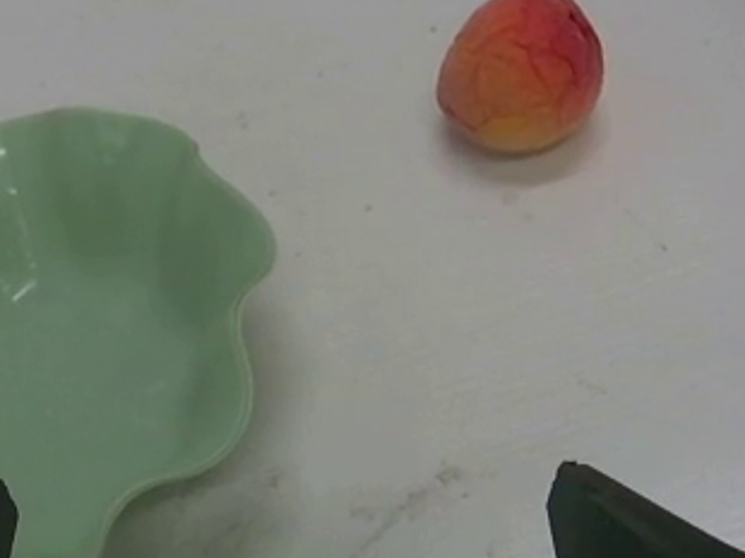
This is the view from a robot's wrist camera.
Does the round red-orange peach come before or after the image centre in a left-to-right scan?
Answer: after
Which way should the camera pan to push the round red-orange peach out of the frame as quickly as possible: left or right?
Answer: left
